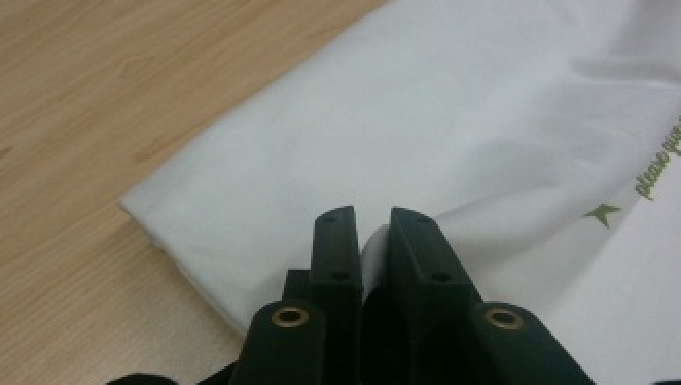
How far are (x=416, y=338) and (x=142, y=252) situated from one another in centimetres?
13.3

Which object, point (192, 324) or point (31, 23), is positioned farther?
point (31, 23)

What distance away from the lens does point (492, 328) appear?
67mm

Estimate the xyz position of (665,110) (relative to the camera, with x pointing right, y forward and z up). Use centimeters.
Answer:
(14.6, 20.5, 3.7)

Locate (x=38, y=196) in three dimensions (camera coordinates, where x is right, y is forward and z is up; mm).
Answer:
(-131, 189, -2)

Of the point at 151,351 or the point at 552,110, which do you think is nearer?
the point at 151,351

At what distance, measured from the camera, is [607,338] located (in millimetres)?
149

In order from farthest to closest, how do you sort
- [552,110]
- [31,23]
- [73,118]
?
[31,23] → [73,118] → [552,110]

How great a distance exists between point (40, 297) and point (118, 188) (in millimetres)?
53

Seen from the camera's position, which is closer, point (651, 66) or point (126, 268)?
point (126, 268)

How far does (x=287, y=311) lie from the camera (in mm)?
72

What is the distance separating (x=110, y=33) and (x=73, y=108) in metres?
0.063

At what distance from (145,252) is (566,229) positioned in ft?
0.535

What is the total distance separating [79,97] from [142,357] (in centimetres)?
14.8

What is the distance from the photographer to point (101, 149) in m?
0.205

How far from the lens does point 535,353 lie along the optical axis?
62 mm

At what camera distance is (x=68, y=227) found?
179 millimetres

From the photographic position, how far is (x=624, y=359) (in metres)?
0.145

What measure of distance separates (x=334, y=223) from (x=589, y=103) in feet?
0.505

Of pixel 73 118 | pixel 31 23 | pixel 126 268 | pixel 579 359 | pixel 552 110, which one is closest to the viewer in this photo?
pixel 579 359

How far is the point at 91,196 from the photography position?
0.188 meters

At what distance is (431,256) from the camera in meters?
0.083

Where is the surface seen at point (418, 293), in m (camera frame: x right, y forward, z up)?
(0.013, 0.075, -0.017)
